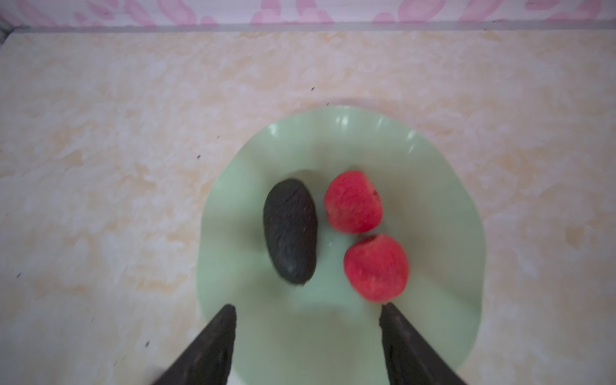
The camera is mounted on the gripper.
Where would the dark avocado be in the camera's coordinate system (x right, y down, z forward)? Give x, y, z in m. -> (-0.014, 0.018, 0.192)
